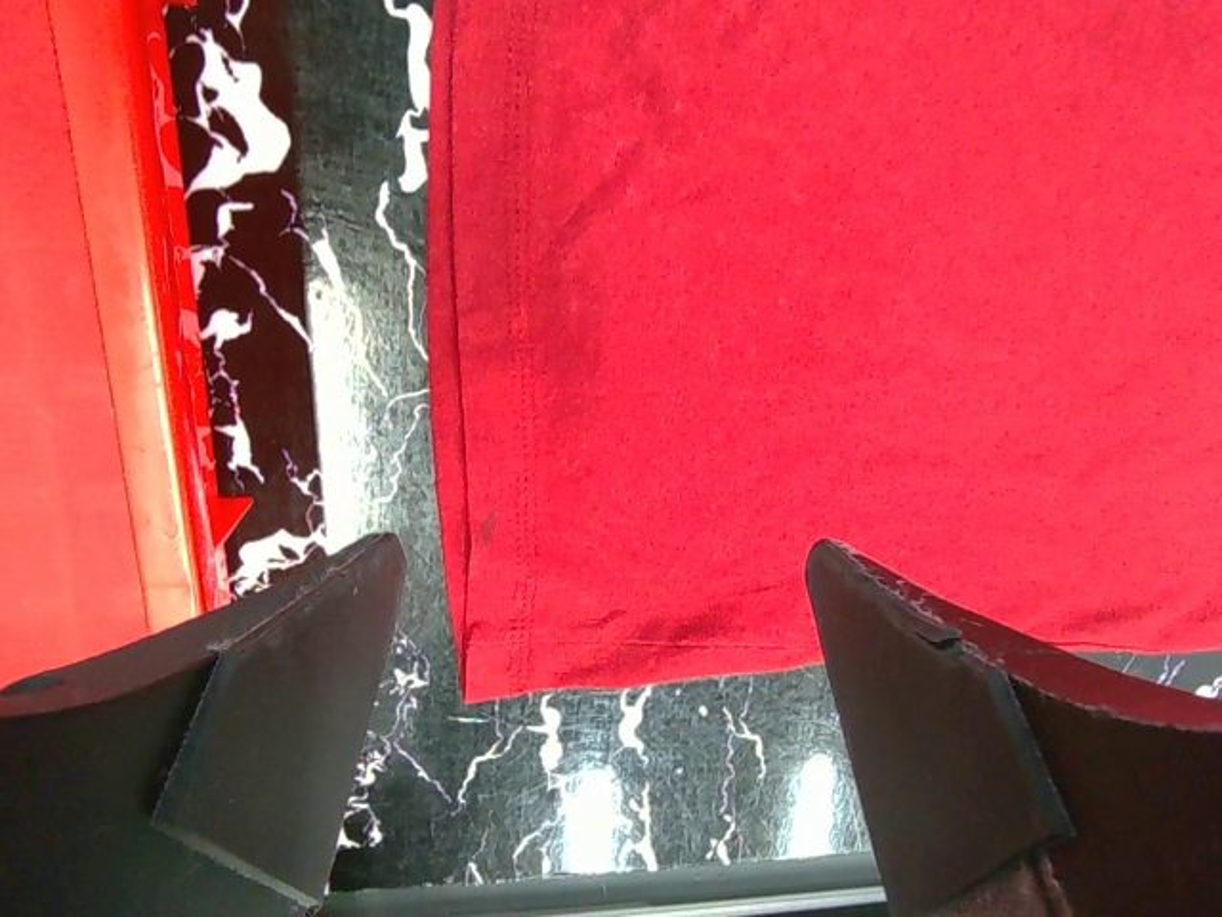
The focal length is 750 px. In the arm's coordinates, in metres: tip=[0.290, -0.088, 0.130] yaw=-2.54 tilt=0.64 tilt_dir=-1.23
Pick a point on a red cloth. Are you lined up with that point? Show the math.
Red cloth: pixel (860, 272)
Where the gripper would land if lowered straight down: (544, 437)
Gap right in the image ≈ 0.114 m
Gap up in the image ≈ 0.058 m
Image right, in the arm's axes = (cos(yaw), sin(yaw)) = (cos(-2.54), sin(-2.54)) = (-0.824, -0.566)
Image up, in the arm's axes = (-sin(yaw), cos(yaw)) = (0.566, -0.824)
Move = gap right × image right + gap up × image up = 0.114 × (-0.824, -0.566) + 0.058 × (0.566, -0.824) = (-0.061, -0.112) m
New position = tip + move = (0.290, -0.088) + (-0.061, -0.112) = (0.229, -0.200) m
Distance to move = √((-0.061)² + (-0.112)²) = 0.128 m
Lined up (within 0.02 m)? 0.128 ≥ 0.02, so no
